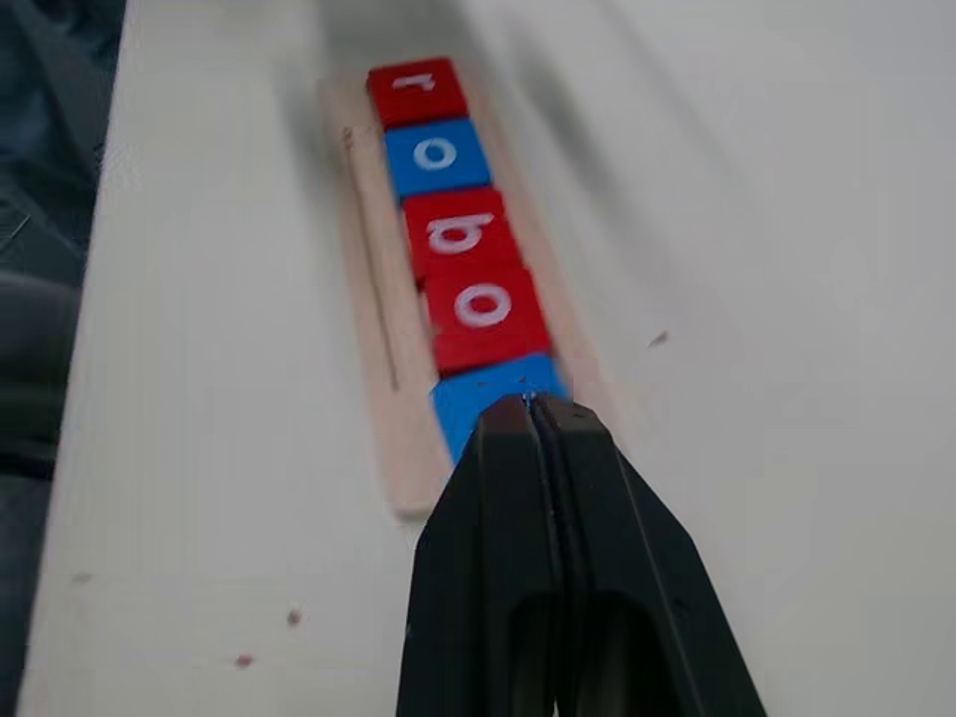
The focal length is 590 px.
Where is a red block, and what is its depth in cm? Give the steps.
Pixel: (413, 93)
Edge pixels: (374, 99), (460, 85)
Apparent size = √((460 − 374)² + (99 − 85)²) = 87 px
Real size ≈ 3.1 cm
Depth = focal length × real size ÷ apparent size = 590 × 3.1 ÷ 87 = 21.0 cm
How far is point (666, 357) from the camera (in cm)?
16.9
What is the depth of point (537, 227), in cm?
18.8
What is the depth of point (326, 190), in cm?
19.7
